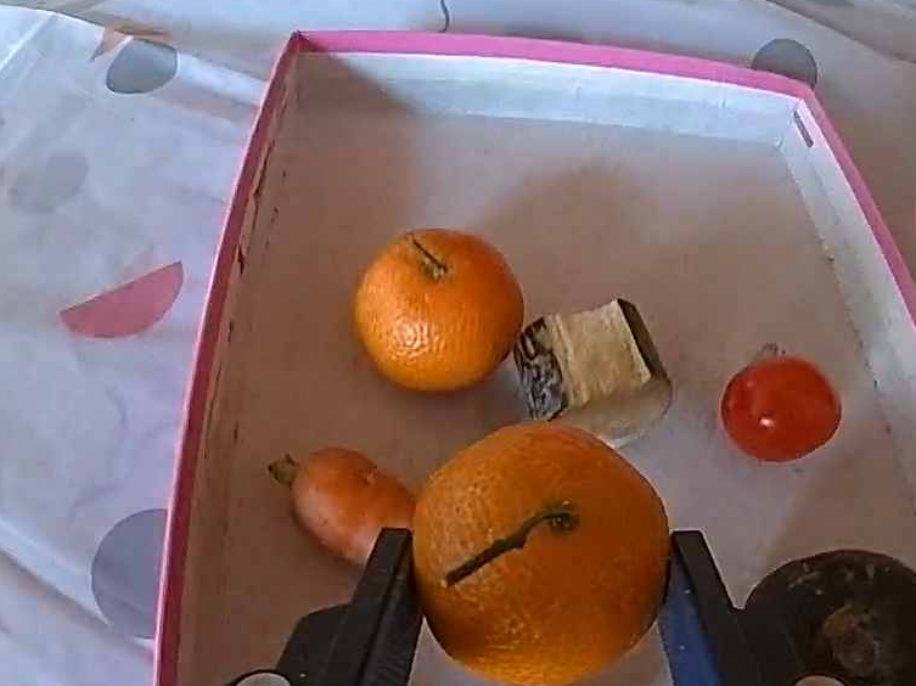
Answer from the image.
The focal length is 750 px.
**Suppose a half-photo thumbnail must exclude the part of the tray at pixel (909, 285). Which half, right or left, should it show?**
Left

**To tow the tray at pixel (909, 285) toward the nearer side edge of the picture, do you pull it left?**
No

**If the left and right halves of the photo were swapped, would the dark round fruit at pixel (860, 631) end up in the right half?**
No

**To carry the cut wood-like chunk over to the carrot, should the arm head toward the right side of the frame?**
No

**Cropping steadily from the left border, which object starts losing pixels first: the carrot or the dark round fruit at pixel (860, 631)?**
The carrot

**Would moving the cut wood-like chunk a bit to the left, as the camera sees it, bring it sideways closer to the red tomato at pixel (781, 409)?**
No

